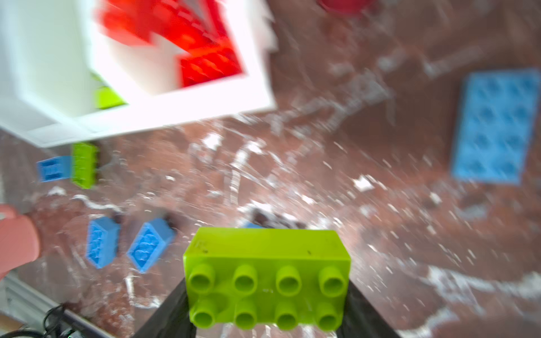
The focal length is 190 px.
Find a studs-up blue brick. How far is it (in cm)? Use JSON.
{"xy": [155, 236], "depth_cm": 23.7}
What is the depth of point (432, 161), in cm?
14.7
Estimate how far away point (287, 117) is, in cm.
18.0
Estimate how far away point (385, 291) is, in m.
0.171
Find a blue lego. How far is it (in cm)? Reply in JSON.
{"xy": [53, 168], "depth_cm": 29.4}
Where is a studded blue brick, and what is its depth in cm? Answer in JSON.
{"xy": [102, 241], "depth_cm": 27.6}
